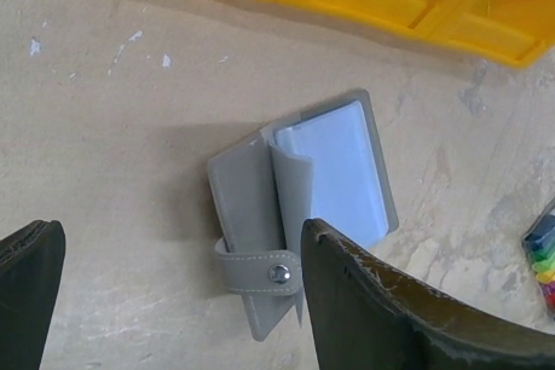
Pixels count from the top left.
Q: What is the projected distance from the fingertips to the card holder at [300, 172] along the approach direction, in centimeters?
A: around 9.7 cm
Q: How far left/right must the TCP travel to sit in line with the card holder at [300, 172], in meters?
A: right by 0.058 m
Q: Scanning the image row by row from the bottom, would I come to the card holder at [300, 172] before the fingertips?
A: no
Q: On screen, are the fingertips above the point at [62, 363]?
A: yes
